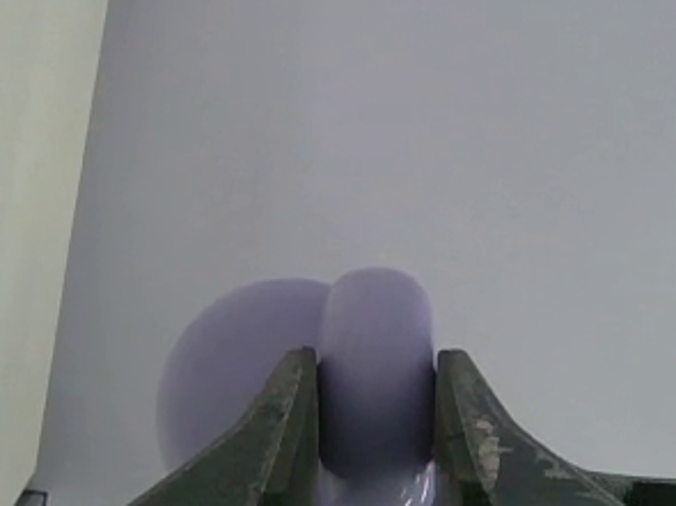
Point [608, 35] appears at a camera distance of 81 centimetres.
Of point [544, 3] and point [250, 362], the camera is farther from point [544, 3].
The depth of point [436, 291] is 83 centimetres.
From the viewpoint of this photo, point [674, 381] is 88 centimetres away.
Between point [457, 184] and point [12, 250], the nearer to the camera turns out to be point [12, 250].
Point [12, 250] and point [436, 291] are 42 centimetres apart.
